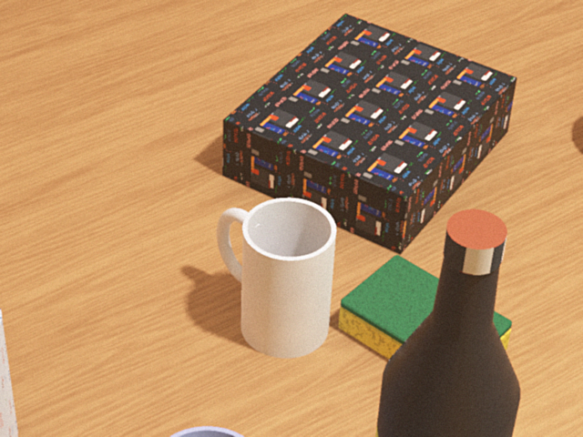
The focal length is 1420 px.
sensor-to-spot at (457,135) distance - 1148 mm
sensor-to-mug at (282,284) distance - 989 mm
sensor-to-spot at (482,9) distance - 1402 mm
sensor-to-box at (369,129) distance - 1149 mm
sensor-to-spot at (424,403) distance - 744 mm
